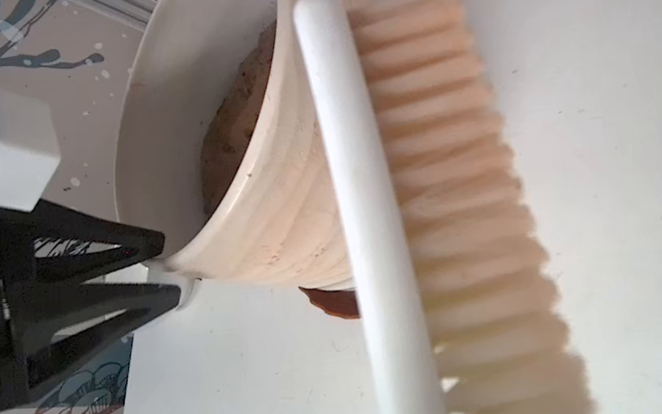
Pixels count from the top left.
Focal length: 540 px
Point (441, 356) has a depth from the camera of 7.8 centimeters.
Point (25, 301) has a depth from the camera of 26.6 centimeters.
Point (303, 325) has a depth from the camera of 49.5 centimeters.
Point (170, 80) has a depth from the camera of 43.0 centimeters.
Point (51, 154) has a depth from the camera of 21.7 centimeters.
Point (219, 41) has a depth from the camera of 43.1 centimeters.
